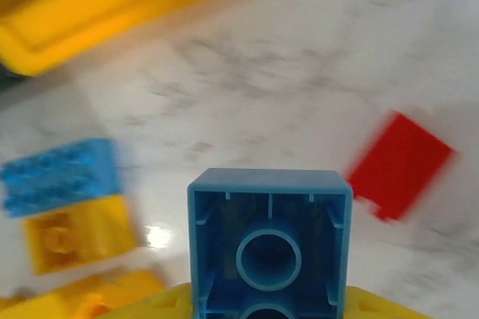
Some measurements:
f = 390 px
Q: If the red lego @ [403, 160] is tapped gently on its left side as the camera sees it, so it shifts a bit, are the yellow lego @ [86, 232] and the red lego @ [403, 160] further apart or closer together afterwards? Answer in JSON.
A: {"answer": "further apart"}
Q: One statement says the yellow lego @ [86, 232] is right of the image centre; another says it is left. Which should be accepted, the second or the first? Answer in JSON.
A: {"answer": "the second"}
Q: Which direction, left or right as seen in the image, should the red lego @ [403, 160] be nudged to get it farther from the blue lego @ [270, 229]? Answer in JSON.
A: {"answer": "right"}
